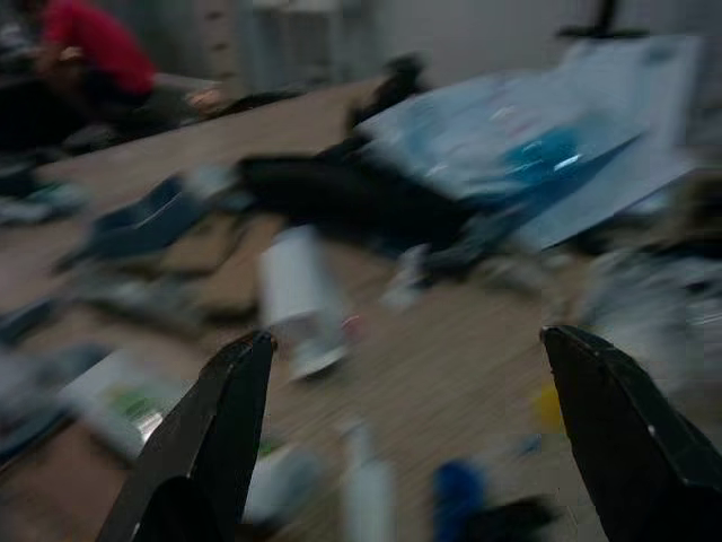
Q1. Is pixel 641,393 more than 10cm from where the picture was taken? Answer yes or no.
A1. no

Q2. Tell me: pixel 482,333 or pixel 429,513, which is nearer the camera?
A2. pixel 429,513

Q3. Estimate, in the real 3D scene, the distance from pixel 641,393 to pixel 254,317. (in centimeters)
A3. 24.9

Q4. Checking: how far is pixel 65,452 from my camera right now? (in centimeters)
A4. 21.9

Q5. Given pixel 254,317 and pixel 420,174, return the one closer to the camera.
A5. pixel 254,317

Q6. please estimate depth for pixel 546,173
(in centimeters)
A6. 34.0

